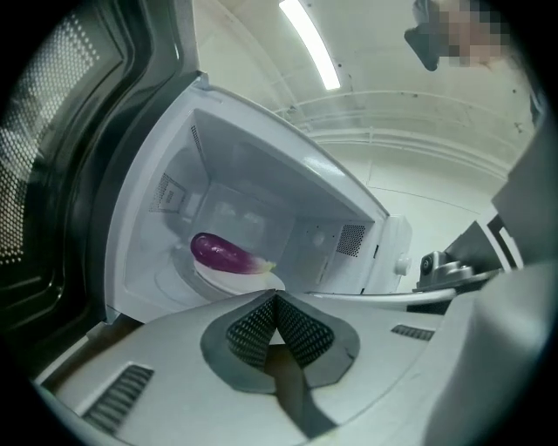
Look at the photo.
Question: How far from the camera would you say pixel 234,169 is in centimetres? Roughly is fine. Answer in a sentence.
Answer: It's 21 centimetres away.

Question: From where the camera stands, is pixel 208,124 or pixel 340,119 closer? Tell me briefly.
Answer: Pixel 208,124, it seems.

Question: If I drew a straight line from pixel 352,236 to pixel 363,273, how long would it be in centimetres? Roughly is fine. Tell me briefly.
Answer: Best guess: 7 centimetres.

